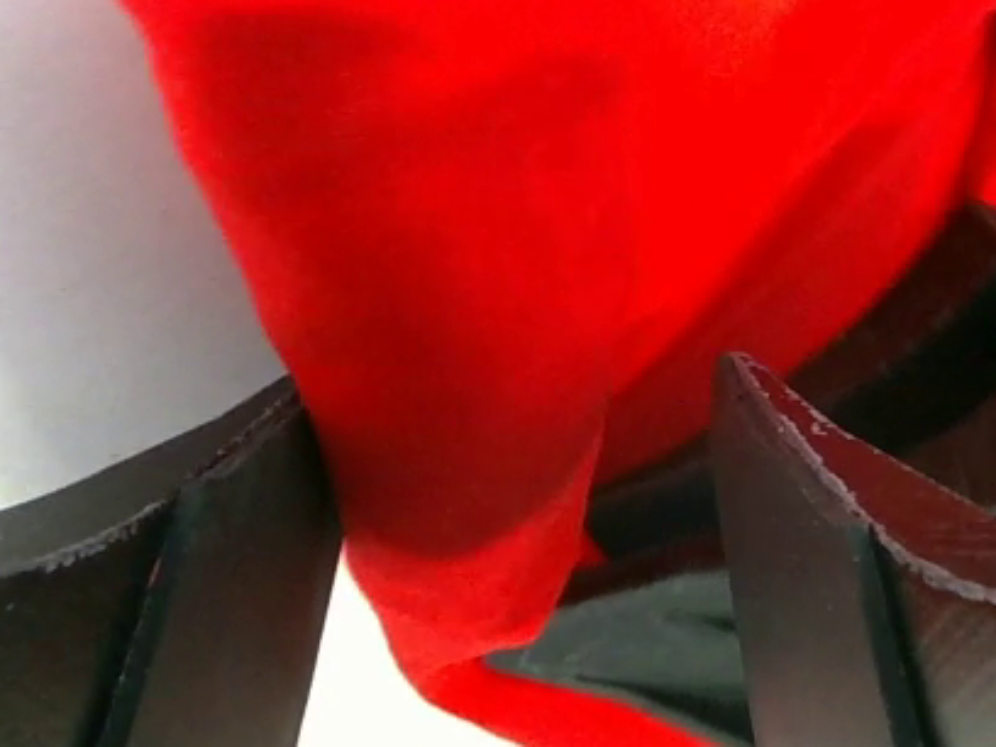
How far is the roll located at <526, 32> from the end of the gripper fingers?
5.7 cm.

